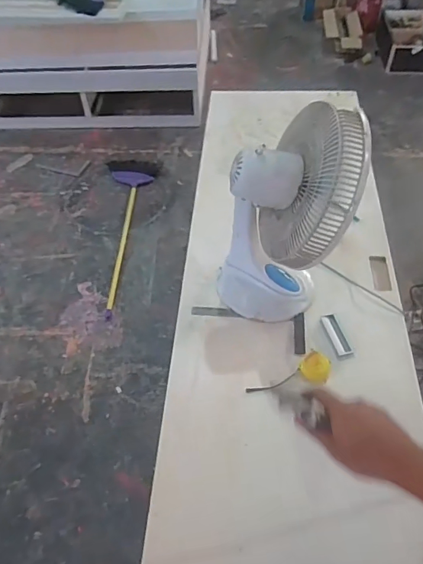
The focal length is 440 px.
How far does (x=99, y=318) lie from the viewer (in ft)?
6.597

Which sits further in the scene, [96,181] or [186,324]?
[96,181]

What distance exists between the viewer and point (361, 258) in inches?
53.41

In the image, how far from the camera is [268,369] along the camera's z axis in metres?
1.168

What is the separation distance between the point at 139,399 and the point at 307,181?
3.789ft

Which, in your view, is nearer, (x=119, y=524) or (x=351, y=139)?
(x=351, y=139)

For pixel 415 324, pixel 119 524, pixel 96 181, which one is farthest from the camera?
pixel 96 181

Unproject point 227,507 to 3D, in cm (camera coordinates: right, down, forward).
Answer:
(3.4, 47.9, 91.4)

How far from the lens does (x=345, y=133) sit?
869mm

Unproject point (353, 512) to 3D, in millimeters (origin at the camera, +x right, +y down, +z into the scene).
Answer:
(291, 473, 892)

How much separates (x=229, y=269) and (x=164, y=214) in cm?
120.5

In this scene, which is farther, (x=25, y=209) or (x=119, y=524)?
(x=25, y=209)

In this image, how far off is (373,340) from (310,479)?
41.0cm

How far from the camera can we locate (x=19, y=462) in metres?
1.605

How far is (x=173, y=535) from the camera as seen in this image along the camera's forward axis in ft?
2.925

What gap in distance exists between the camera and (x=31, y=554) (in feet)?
4.561

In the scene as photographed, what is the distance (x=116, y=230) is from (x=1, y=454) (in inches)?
49.18

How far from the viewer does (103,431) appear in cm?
166.9

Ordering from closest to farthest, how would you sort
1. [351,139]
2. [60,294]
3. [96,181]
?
[351,139] → [60,294] → [96,181]

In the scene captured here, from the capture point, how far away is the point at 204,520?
902 millimetres

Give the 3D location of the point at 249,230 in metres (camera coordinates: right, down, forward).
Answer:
(0.100, -0.133, 1.181)

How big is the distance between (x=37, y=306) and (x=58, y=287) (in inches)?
5.34

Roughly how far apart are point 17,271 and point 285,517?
1.829 m
